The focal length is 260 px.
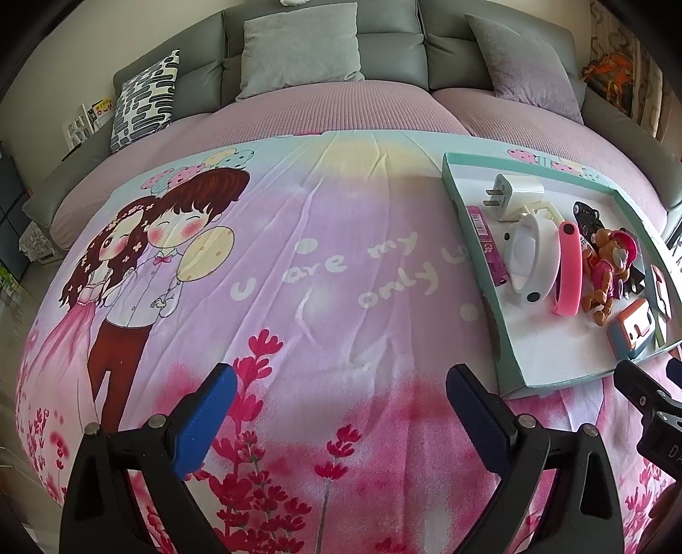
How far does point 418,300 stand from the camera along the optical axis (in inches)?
6.69

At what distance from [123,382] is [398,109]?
0.593 meters

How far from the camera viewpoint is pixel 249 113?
0.494 meters

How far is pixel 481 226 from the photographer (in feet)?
0.604

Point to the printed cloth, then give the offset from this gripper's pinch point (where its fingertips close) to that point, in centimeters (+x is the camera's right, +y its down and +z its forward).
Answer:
(299, 264), offset (-3.1, -5.7, 6.7)

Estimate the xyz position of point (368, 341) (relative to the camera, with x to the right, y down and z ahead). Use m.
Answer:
(0.017, 0.029, 0.157)

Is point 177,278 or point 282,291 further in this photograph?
point 177,278

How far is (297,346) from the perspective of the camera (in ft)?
0.522

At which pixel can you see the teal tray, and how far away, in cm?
(490,298), 14.1 cm

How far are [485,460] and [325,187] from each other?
255mm

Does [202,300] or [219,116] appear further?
[219,116]

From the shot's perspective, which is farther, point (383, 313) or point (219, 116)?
point (219, 116)

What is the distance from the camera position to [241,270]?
200mm

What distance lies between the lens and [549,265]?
4.79 inches

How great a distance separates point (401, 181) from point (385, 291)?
0.135 metres

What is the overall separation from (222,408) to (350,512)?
0.278 ft

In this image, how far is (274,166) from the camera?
285 millimetres

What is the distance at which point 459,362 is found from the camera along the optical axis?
0.468ft

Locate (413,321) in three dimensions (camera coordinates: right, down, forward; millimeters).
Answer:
(47, 17, 162)
